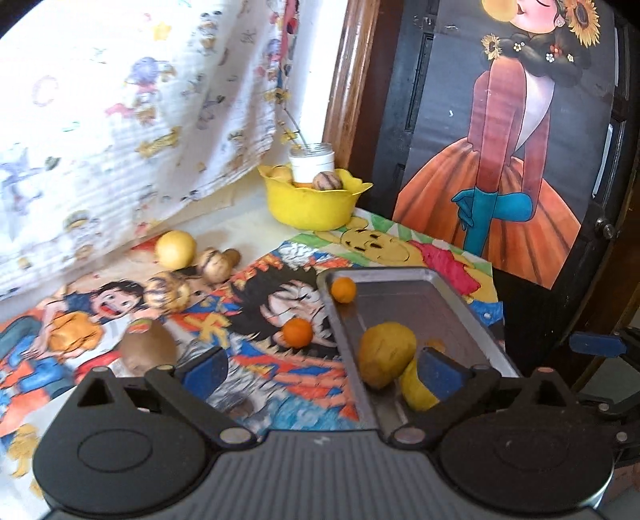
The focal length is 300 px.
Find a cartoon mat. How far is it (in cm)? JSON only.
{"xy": [255, 320], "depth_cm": 33.3}
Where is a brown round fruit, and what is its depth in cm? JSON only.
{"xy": [149, 348], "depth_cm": 21.0}
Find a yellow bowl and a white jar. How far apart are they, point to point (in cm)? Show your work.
Yellow bowl: at (311, 204), depth ≈ 50.6 cm
White jar: at (311, 161), depth ≈ 50.0 cm
Offset across the image ≈ 7.9 cm
Depth offset = 50.6 − 50.0 = 0.6 cm
Distance = √(offset across the image² + depth offset²) = √(7.9² + 0.6²) = 7.9 cm
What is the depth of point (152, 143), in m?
0.292
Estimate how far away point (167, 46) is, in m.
0.233
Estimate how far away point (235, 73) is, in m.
0.393
